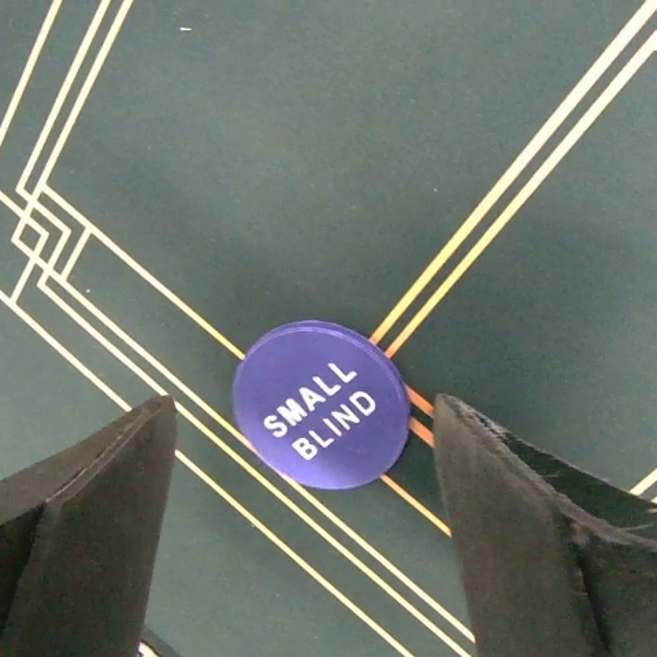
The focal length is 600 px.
<question>Tell me how wide the purple disc is. Measure in centimetres. Format: JSON</question>
<answer>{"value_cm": 4.9}</answer>
